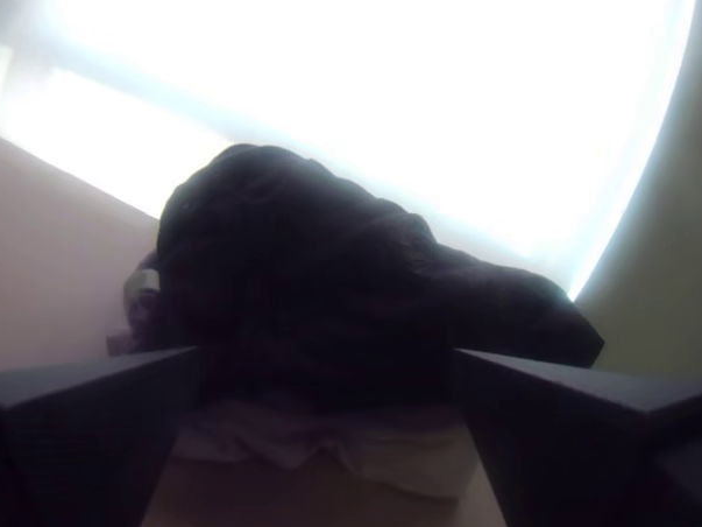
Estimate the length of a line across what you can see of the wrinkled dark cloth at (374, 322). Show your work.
Actual size ≈ 15.2 cm
Endpoints: (367, 408), (385, 201)
Size in pixels = sqrt((385 - 367)^2 + (408 - 201)^2) = 208 px
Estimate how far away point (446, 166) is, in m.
0.681
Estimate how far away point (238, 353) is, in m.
0.231
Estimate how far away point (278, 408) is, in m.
0.252
